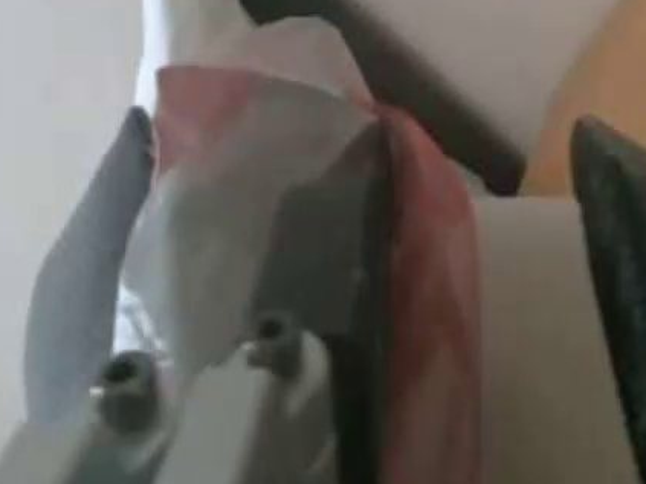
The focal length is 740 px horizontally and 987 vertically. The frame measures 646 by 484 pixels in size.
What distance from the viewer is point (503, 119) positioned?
79.2 centimetres

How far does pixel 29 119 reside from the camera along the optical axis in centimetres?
124.7

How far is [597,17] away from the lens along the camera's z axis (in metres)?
0.656

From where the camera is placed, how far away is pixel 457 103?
0.813 meters

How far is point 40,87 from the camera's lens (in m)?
1.174

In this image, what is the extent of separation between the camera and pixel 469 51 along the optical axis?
76.0 cm

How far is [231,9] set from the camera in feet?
2.613

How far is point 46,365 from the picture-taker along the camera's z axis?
823 millimetres
